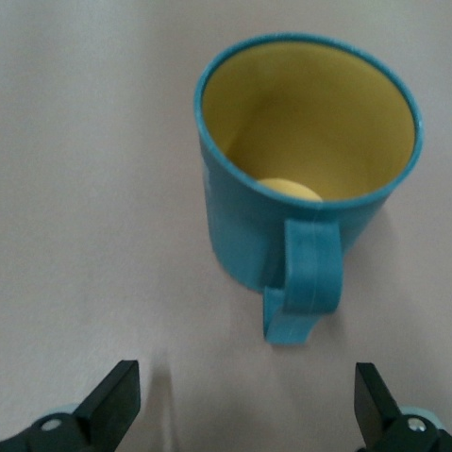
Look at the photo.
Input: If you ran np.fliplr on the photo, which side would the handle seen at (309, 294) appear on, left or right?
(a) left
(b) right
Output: (a)
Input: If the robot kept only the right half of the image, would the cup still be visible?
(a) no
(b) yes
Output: (b)
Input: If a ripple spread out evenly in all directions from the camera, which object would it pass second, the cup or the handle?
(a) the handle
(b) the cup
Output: (b)
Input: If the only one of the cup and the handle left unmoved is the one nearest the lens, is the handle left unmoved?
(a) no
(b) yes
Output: (b)
